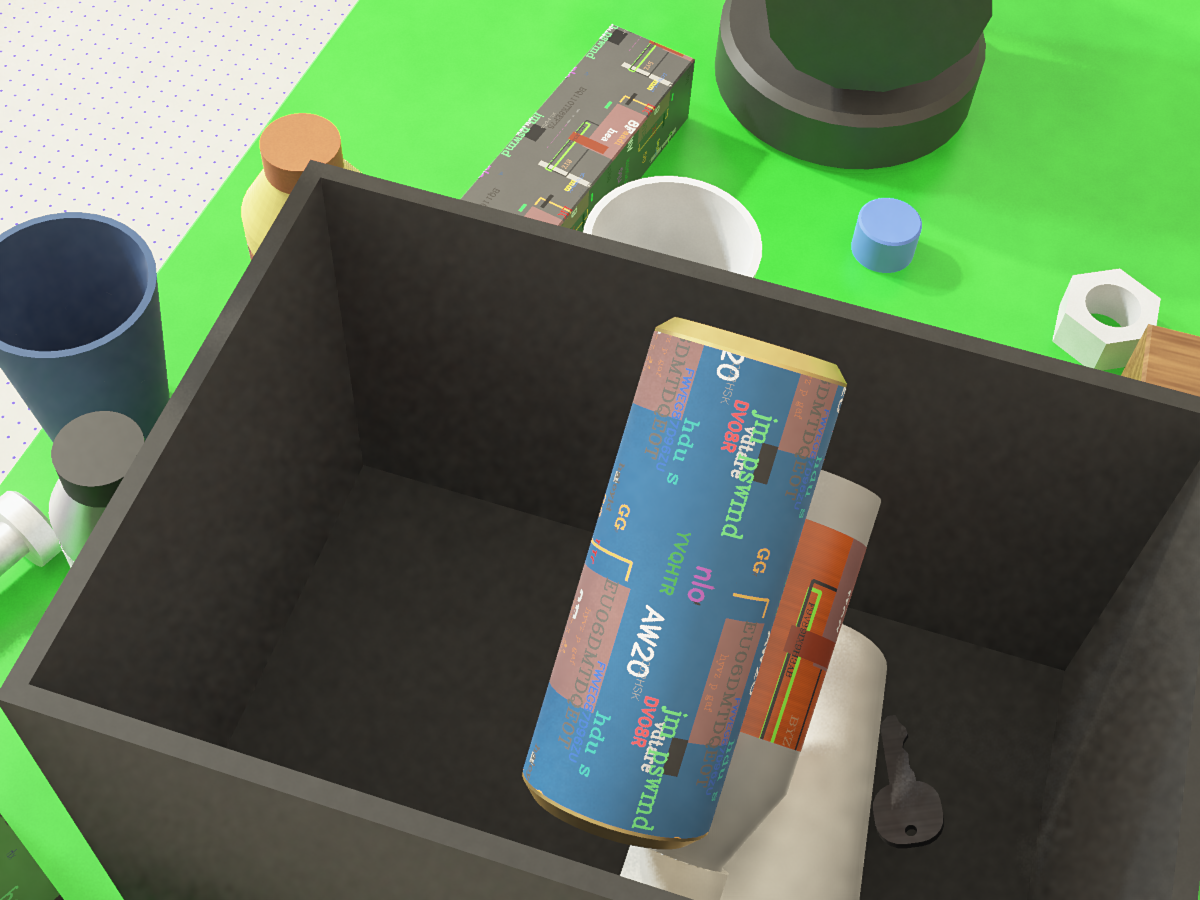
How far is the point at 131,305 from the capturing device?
2.067ft

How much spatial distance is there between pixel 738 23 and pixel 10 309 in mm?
360

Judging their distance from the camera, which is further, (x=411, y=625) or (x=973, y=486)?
(x=411, y=625)

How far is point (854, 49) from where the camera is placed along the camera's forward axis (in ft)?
2.306

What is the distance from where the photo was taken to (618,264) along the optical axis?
0.496m

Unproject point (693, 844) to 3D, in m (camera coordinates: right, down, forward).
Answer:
(0.027, 0.113, 0.455)

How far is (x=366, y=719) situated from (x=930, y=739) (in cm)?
20.9

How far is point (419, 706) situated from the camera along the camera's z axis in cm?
58.7

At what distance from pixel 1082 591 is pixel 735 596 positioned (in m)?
0.209

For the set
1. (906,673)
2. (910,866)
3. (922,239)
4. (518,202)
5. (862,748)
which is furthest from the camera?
(922,239)

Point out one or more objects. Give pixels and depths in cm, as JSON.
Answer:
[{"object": "can", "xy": [681, 584], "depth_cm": 40.0}, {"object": "nut", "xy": [1112, 303], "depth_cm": 70.2}]

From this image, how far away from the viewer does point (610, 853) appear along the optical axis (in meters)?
0.558

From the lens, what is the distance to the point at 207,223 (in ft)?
2.356

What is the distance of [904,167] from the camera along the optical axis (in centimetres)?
75.6

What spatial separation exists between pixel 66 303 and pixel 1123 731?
0.425 meters

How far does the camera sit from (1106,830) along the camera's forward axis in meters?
0.470

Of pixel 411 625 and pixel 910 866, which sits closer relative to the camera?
pixel 910 866

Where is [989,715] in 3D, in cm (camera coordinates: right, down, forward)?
(14.6, 10.0, 59.4)
